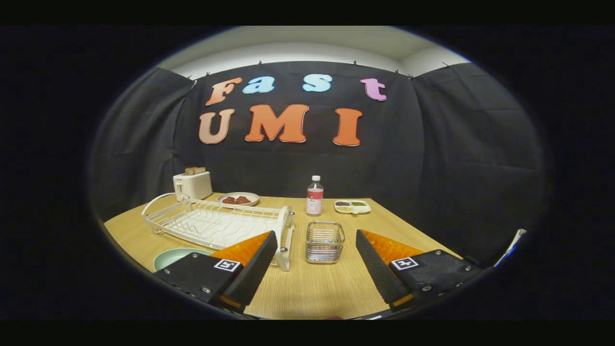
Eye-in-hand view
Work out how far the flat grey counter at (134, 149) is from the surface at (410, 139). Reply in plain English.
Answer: I can't tell, because I don't see any flat grey counter.
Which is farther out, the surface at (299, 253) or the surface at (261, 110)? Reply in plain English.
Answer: The surface at (261, 110) is more distant.
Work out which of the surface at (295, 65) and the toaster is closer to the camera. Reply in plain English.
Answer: The closer one is the toaster.
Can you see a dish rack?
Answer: yes
